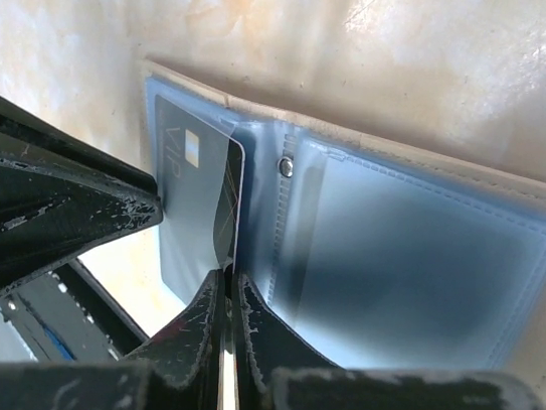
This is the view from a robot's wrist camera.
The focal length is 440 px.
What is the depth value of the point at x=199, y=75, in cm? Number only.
15.1
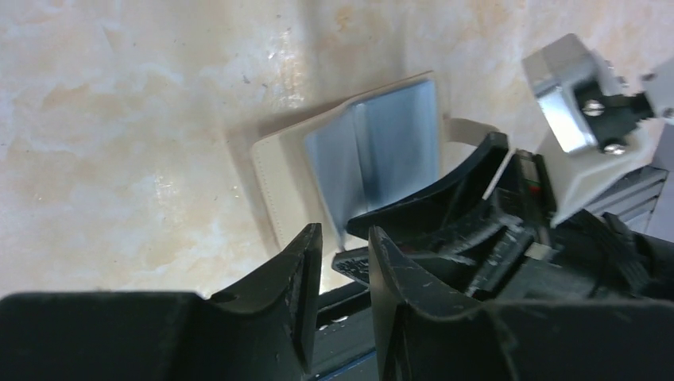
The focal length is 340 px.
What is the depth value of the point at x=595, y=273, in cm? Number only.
16.9
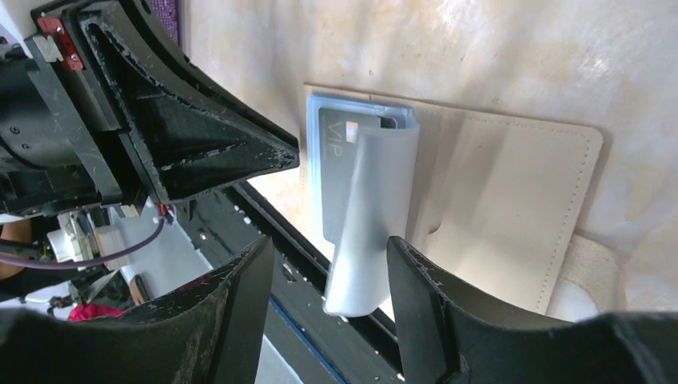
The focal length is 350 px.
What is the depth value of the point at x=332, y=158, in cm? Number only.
20.2
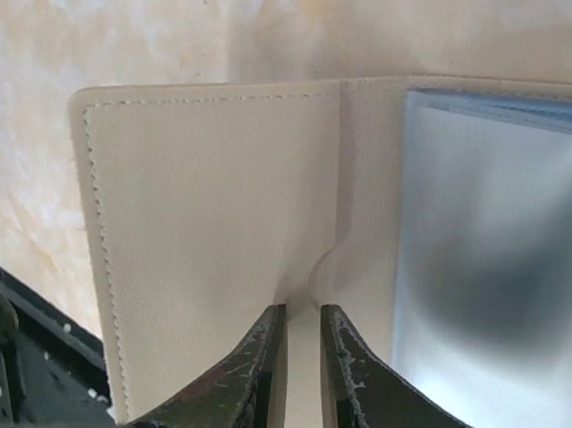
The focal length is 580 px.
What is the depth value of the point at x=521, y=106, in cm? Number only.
12.6
